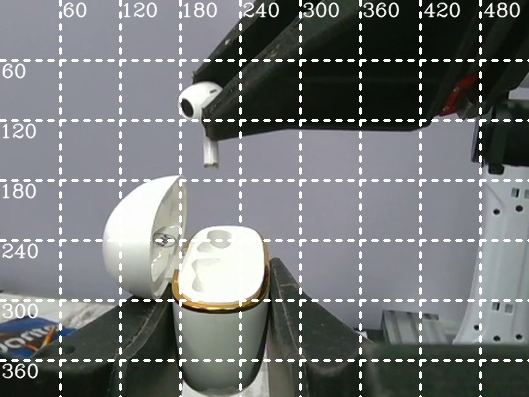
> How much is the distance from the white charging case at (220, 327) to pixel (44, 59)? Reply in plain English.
As the crow flies, the white charging case at (220, 327) to pixel (44, 59) is 73 cm.
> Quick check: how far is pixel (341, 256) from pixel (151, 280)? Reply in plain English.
As the crow flies, pixel (341, 256) to pixel (151, 280) is 67 cm.
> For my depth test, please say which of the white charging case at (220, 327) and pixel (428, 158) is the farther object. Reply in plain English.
In terms of distance to the camera, between the white charging case at (220, 327) and pixel (428, 158) the larger belongs to pixel (428, 158).
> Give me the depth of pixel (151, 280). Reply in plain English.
From the look of it, pixel (151, 280) is 10 cm from the camera.
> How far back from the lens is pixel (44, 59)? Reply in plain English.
From the lens, pixel (44, 59) is about 69 cm away.
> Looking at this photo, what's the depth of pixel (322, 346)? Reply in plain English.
The camera sees pixel (322, 346) at a depth of 8 cm.
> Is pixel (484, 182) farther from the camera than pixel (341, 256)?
no
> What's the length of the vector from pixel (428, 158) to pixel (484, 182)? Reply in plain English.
The actual distance between pixel (428, 158) and pixel (484, 182) is close to 27 cm.
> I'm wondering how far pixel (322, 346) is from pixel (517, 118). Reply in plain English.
Pixel (322, 346) lies at a distance from pixel (517, 118) of about 40 cm.
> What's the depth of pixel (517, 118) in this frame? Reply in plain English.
From the viewpoint of this photo, pixel (517, 118) is 40 cm away.
